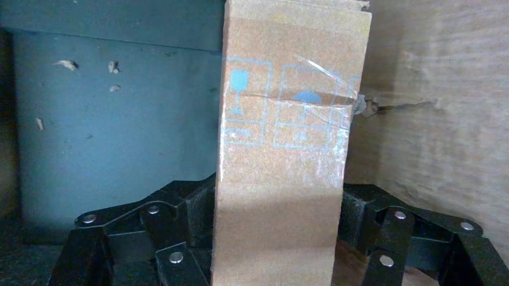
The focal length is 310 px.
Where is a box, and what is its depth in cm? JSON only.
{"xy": [296, 34], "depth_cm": 11.5}
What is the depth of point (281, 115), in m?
0.120
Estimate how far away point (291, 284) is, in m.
0.132
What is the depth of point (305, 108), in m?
0.121
